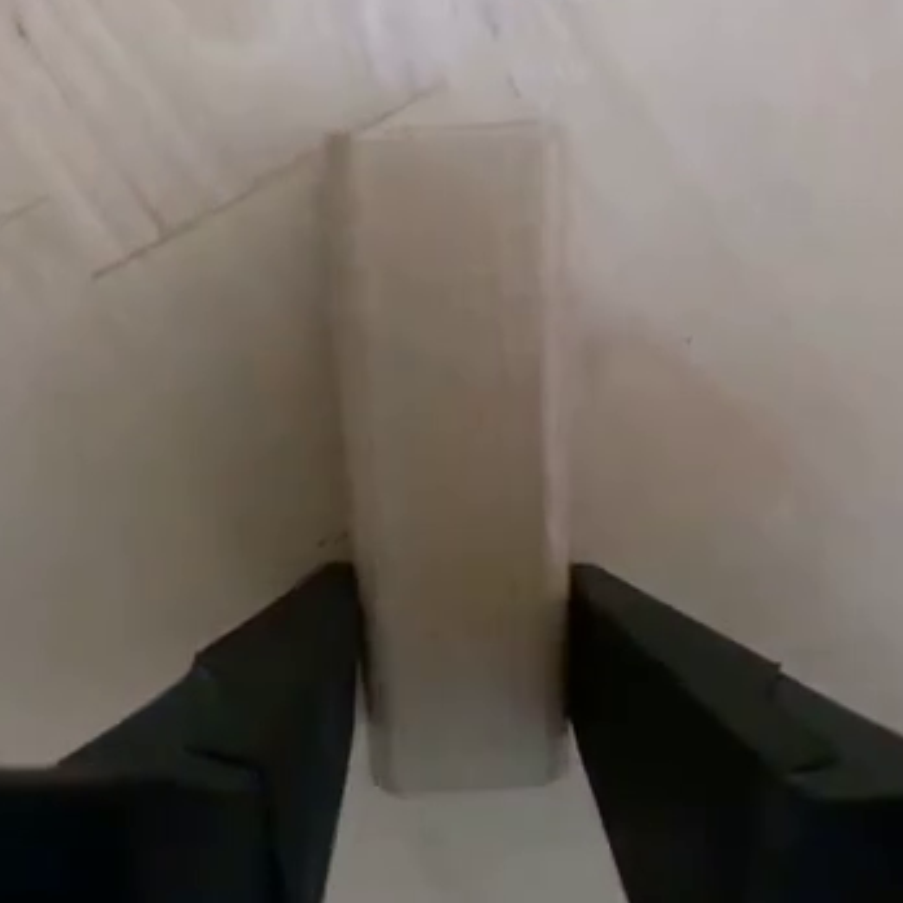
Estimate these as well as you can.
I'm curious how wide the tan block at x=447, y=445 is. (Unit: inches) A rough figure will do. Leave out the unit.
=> 1
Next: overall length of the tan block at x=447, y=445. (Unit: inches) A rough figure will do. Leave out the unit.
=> 3
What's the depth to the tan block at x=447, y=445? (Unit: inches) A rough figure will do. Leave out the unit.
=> 3
